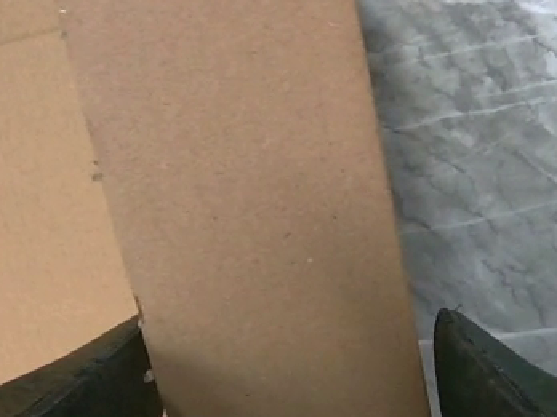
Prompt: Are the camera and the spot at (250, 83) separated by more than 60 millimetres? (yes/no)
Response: yes

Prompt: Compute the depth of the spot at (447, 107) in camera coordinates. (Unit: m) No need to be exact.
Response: Depth: 0.20 metres.

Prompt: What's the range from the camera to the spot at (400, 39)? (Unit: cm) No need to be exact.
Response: Depth: 20 centimetres.

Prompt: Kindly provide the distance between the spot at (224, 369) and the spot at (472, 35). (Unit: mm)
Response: 130 millimetres or so.

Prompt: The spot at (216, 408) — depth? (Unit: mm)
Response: That's 119 millimetres.

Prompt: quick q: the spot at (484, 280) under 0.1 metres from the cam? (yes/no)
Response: no

